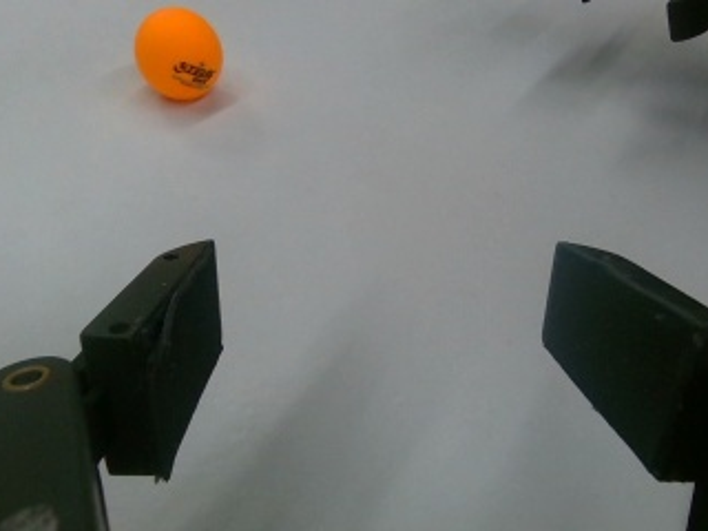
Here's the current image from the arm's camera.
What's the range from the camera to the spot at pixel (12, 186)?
7.4in
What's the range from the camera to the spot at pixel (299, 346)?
6.5in
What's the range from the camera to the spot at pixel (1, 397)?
2.4in
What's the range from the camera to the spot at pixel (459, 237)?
8.2in
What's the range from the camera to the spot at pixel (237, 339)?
6.4in
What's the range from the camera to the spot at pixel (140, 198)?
7.6in
